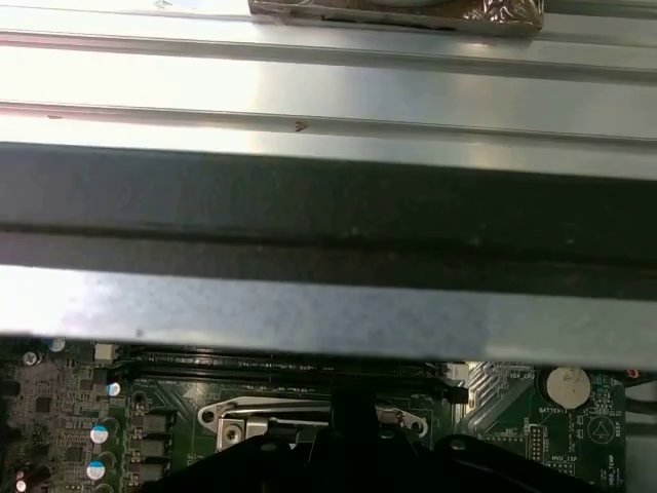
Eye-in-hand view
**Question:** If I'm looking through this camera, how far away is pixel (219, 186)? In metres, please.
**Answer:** Approximately 0.039 metres.

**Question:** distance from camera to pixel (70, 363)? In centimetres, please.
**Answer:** Approximately 18.3 centimetres.

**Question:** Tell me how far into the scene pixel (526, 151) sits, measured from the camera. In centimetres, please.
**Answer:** Approximately 22.2 centimetres.

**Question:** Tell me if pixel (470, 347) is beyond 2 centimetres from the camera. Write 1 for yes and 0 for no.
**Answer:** 1

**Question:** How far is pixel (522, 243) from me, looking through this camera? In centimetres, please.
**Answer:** Approximately 3.9 centimetres.

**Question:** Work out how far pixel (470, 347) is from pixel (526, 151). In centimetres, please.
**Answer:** Approximately 21.6 centimetres.

